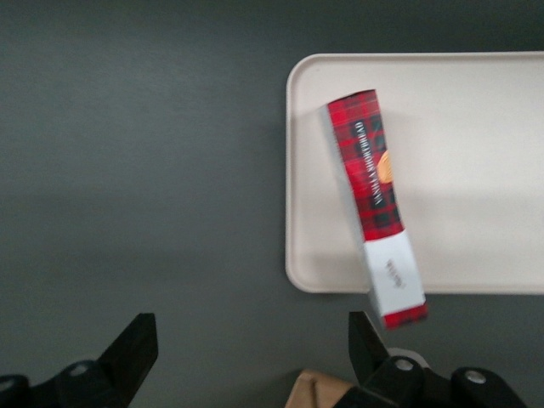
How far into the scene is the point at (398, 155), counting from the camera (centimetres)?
36.3 centimetres

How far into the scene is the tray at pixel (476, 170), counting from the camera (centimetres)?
36.4 centimetres

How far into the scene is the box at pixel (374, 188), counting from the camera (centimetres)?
30.3 centimetres

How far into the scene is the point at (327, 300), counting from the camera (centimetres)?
40.5 centimetres

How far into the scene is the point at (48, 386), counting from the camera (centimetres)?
10.4 centimetres

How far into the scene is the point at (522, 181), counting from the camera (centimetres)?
36.5 centimetres

